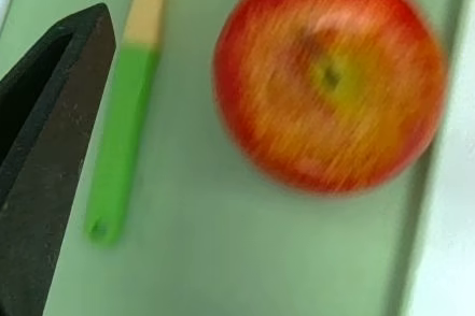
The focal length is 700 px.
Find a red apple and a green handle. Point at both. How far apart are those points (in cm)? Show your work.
Red apple: at (332, 74), depth: about 21.5 cm
Green handle: at (107, 209), depth: about 26.5 cm
Gap in the image plane: about 9.9 cm
Depth gap = 26.5 - 21.5 = 5.0 cm
Straight-line distance = sqrt(gap in the image plane^2 + depth gap^2) = sqrt(9.9^2 + 5.0^2) = 11.1 cm
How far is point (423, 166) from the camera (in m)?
0.275
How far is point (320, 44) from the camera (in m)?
0.216
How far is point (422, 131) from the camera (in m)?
0.220
